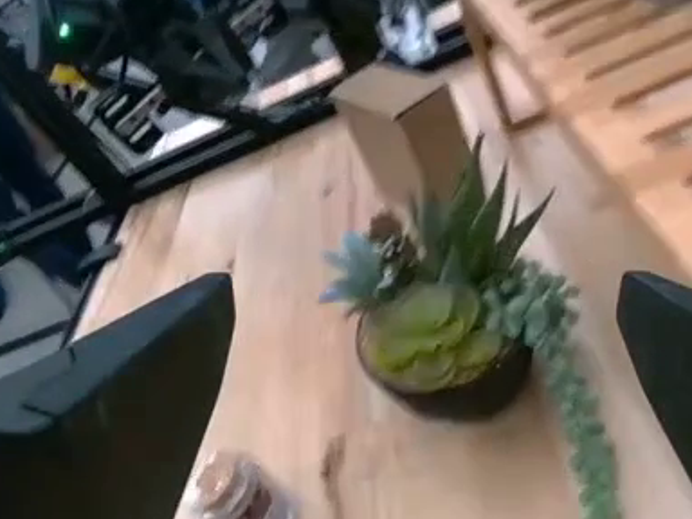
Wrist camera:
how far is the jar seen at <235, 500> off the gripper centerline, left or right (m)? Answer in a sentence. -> Taken left-right from the claw, the jar seen at <235, 500> is located 0.084 m to the left.
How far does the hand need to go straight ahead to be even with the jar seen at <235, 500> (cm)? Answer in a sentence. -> The remaining forward travel before the fingers are even with the jar seen at <235, 500> is 13.6 cm.
